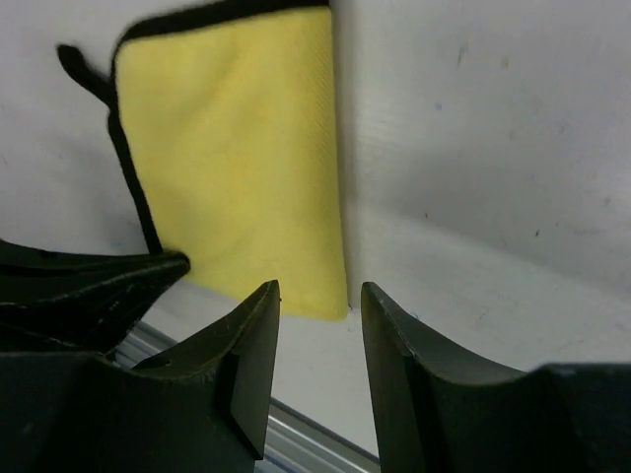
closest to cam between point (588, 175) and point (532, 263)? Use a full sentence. Comparing point (588, 175) with point (532, 263), the nearer to the camera is point (588, 175).
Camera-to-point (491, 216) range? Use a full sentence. The camera sees point (491, 216) at a depth of 0.163 meters.
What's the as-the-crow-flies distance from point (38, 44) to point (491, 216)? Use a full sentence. As the crow flies, point (38, 44) to point (491, 216) is 0.298 meters.
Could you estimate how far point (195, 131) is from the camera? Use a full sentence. Seen from the camera, point (195, 131) lies at a depth of 0.198 meters.
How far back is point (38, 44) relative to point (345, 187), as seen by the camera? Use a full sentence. Subtracting the depth of point (345, 187) from that of point (38, 44) gives 0.062 meters.
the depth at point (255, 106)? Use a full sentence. The depth of point (255, 106) is 0.173 meters.
